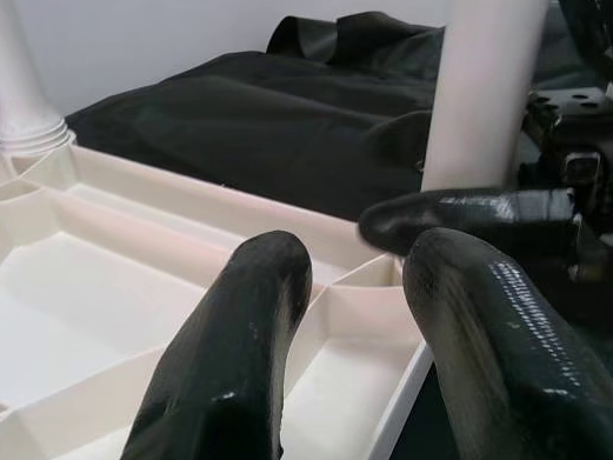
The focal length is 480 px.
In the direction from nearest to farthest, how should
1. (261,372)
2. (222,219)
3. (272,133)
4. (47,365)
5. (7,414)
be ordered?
(261,372) < (7,414) < (47,365) < (222,219) < (272,133)

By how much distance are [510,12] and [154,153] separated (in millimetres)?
294

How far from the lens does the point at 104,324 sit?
0.235 m

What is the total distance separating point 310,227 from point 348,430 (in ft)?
0.361

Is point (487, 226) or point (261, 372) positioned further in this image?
point (487, 226)

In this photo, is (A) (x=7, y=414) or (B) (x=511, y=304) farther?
(A) (x=7, y=414)

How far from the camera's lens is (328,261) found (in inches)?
10.24

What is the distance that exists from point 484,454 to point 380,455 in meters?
0.103

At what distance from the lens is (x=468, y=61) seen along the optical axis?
18.3 cm

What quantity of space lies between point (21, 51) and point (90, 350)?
22.7cm

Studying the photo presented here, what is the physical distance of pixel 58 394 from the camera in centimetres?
17.1

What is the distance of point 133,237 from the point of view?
27.1cm

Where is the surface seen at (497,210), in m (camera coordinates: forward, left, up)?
(0.173, -0.069, 0.007)

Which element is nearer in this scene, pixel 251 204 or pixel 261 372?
pixel 261 372

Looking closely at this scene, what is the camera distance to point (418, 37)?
60.5 cm

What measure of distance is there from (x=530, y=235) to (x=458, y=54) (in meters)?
0.075

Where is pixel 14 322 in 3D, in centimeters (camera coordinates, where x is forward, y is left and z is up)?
(24.1, 14.4, -4.6)

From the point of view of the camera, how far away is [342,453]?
0.559ft

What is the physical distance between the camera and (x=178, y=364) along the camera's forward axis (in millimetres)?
63

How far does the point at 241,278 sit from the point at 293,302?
0.48 inches

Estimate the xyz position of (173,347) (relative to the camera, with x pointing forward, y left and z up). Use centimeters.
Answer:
(6.7, 1.8, -1.6)

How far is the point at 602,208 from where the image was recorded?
181mm

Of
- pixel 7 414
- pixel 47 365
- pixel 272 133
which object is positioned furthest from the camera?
pixel 272 133
